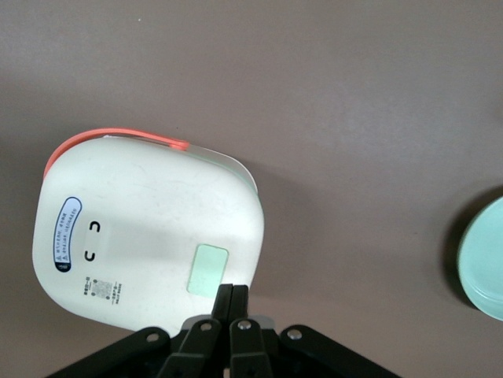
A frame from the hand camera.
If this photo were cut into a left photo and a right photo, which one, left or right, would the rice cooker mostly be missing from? right
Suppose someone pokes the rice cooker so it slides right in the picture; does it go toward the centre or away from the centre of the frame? toward the centre
